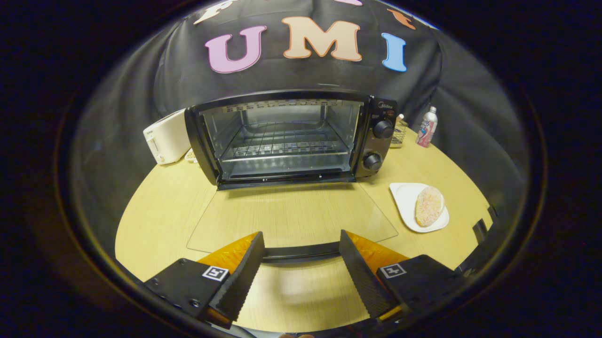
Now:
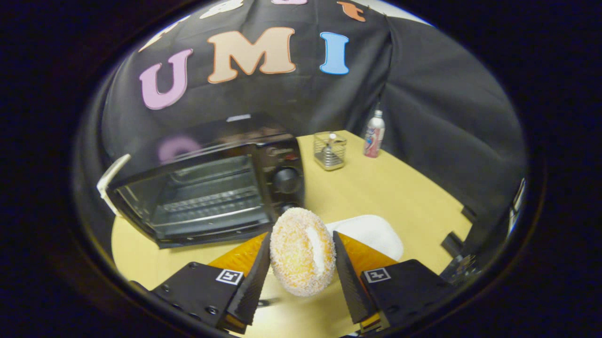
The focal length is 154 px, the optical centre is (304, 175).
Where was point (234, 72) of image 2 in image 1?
[308, 52]
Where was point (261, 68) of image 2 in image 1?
[332, 53]
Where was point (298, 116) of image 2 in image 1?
hidden
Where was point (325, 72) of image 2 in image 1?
[386, 67]
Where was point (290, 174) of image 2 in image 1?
[388, 125]
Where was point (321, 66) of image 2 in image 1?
[384, 61]
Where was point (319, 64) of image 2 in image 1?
[381, 59]
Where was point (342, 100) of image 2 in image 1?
[399, 94]
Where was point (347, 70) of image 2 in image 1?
[405, 69]
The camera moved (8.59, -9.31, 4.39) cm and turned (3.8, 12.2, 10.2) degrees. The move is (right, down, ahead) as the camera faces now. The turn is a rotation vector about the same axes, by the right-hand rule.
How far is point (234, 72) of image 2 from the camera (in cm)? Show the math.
In image 1: (308, 52)
Lens distortion: too large to triangulate
Estimated depth ≈ 40.8 cm
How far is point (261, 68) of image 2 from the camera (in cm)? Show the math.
In image 1: (332, 53)
Lens distortion: too large to triangulate
Estimated depth ≈ 43.8 cm
